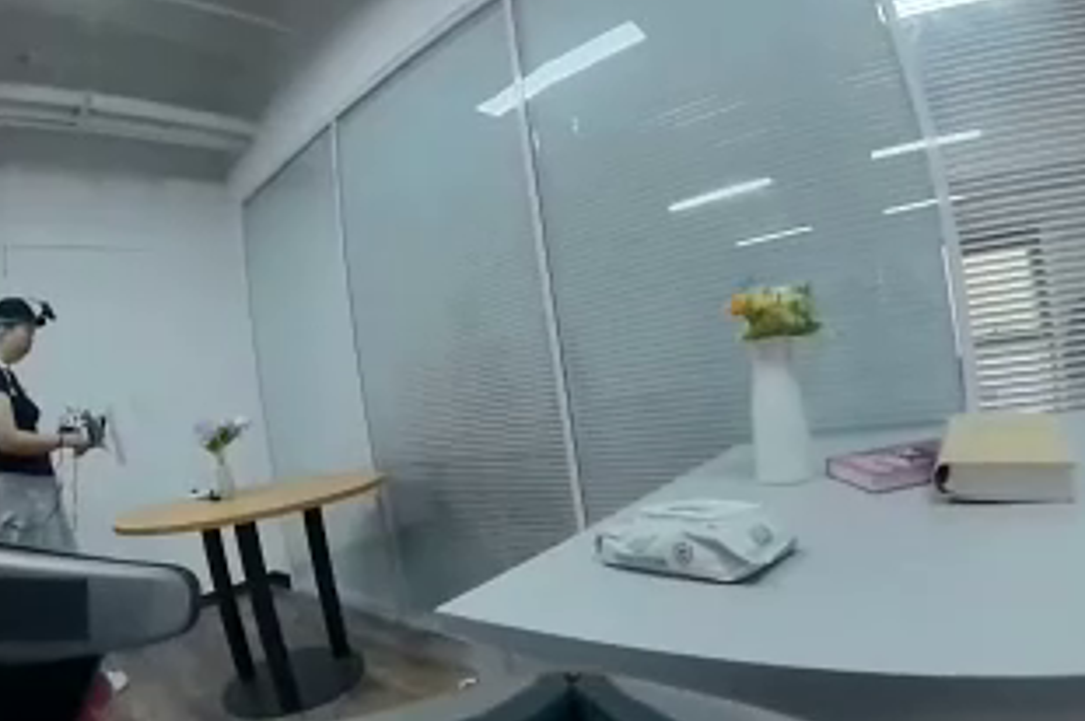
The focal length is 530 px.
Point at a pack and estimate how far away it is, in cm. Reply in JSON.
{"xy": [694, 544], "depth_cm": 48.2}
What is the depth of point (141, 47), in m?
2.326
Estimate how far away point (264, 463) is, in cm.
295.7
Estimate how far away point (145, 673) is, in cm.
188.6
